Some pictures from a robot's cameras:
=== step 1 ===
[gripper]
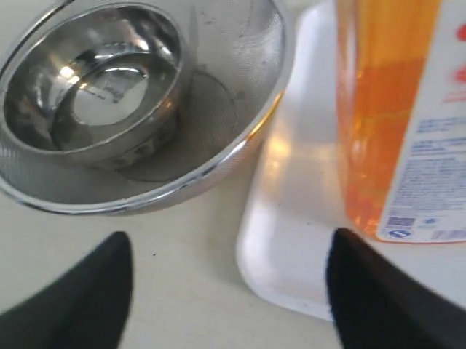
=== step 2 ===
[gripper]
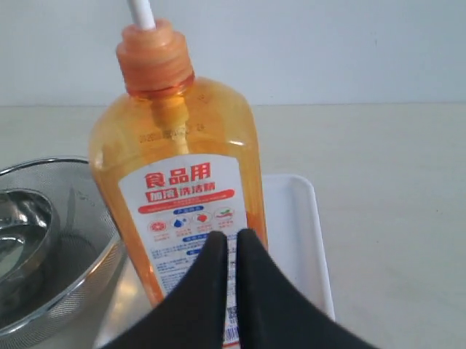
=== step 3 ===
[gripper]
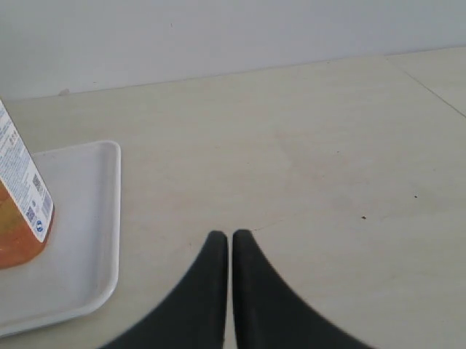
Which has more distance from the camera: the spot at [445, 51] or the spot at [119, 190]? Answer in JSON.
{"answer": "spot at [445, 51]"}
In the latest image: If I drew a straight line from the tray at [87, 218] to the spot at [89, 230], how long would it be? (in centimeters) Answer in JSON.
{"answer_cm": 1.9}
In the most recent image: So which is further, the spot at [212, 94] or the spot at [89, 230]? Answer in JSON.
{"answer": "spot at [212, 94]"}
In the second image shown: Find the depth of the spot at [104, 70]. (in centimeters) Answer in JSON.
{"answer_cm": 64.0}
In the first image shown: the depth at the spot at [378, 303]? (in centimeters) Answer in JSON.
{"answer_cm": 8.4}
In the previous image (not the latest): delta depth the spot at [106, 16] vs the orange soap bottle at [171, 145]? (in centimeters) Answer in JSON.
{"answer_cm": 40.2}
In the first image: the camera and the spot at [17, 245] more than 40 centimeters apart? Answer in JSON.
{"answer": false}
